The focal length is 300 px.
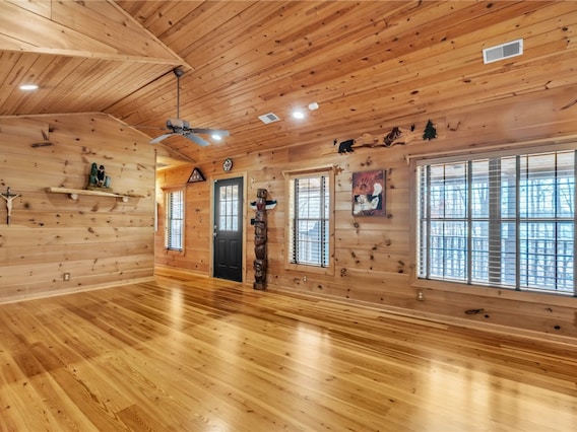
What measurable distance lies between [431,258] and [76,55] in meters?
4.64

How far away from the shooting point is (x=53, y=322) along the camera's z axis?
3.55m

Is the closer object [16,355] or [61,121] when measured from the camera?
[16,355]

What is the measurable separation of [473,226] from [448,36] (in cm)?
219

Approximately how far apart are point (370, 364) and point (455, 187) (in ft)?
8.31

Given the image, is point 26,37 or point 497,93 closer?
point 26,37

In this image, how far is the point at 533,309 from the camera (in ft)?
11.2

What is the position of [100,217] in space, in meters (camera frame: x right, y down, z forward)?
(-3.52, 0.03, 5.46)

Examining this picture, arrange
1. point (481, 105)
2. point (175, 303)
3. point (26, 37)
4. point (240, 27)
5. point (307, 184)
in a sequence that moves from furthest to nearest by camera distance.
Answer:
point (307, 184), point (175, 303), point (481, 105), point (240, 27), point (26, 37)

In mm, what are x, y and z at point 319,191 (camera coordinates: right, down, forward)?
(522, -425, 5167)

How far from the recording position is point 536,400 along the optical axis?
2212 mm

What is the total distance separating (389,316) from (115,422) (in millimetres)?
3304

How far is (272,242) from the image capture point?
5664mm

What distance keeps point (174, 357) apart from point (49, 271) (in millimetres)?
3645

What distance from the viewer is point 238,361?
2.67m

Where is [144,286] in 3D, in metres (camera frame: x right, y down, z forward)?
(-2.75, 1.35, 5.62)

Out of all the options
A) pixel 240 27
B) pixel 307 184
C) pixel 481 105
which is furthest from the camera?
pixel 307 184

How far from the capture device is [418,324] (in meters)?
3.80

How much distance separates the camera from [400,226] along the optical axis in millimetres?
4253

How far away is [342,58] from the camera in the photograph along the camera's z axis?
3.32 meters

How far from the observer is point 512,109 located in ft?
11.7

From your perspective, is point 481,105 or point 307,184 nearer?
point 481,105

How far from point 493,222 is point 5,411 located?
15.7 ft
